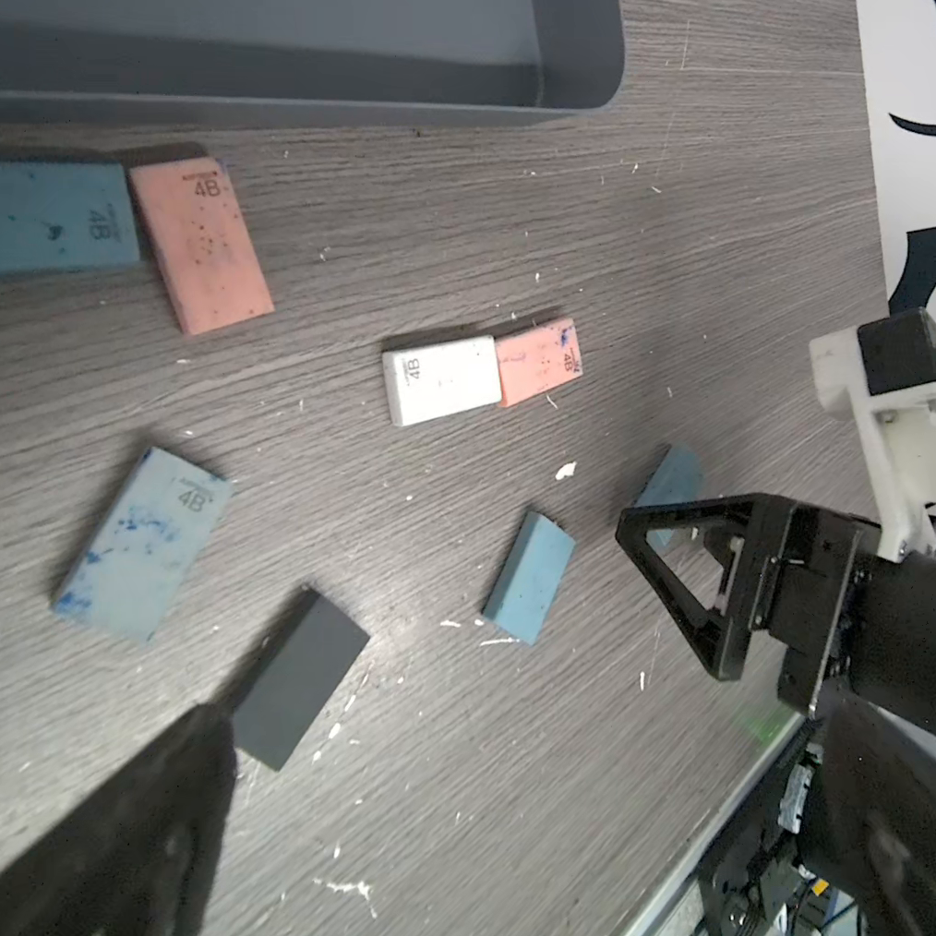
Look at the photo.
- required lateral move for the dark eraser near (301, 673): left
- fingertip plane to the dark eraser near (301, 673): 7.4 cm
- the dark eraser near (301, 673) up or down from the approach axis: down
